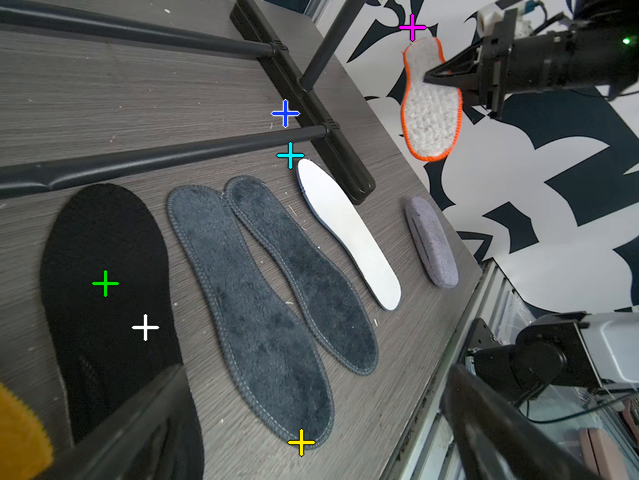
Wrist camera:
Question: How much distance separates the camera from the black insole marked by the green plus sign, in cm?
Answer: 18.9 centimetres

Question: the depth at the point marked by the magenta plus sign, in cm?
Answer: 57.7 centimetres

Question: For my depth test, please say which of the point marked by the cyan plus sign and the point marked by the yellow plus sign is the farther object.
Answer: The point marked by the cyan plus sign

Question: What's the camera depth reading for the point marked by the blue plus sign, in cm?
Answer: 41.7 centimetres

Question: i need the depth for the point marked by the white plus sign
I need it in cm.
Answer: 19.5 centimetres

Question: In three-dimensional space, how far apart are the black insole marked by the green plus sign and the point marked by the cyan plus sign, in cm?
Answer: 26.7 centimetres

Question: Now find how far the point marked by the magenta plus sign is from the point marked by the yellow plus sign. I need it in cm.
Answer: 72.2 centimetres

